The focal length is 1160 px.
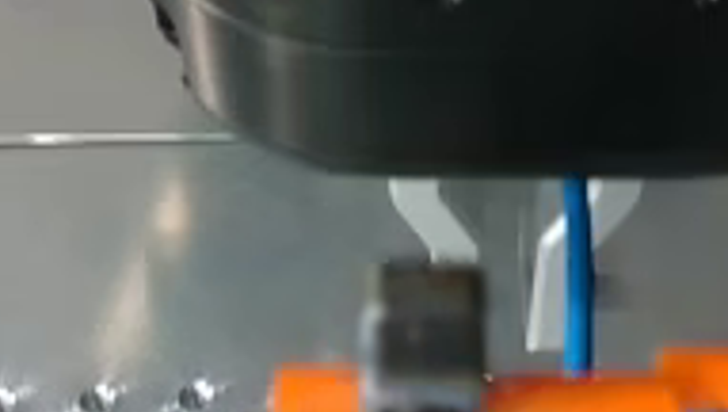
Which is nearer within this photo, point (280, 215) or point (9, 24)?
point (280, 215)

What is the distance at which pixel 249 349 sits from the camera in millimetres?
247

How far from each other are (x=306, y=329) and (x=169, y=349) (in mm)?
29

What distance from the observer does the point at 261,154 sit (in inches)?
11.02

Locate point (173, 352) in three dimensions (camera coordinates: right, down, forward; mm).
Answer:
(-40, 31, 246)

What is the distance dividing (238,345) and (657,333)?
90 mm

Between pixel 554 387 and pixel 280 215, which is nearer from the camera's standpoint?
pixel 554 387

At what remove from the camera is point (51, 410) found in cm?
23.9

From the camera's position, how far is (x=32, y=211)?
0.886 feet

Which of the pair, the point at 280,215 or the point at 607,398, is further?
the point at 280,215

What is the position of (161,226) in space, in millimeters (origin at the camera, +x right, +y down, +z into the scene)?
(-46, 5, 267)

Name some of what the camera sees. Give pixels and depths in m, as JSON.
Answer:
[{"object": "orange clip", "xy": [569, 402], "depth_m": 0.056}, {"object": "post", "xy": [428, 322], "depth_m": 0.052}]

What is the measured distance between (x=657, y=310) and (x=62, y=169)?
0.463ft

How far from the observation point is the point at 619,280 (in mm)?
256

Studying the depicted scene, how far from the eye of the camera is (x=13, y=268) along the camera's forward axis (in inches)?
10.26

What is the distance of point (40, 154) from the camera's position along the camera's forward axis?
281 millimetres

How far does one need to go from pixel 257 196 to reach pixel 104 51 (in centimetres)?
6.3

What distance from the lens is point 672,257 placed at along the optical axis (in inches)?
10.21
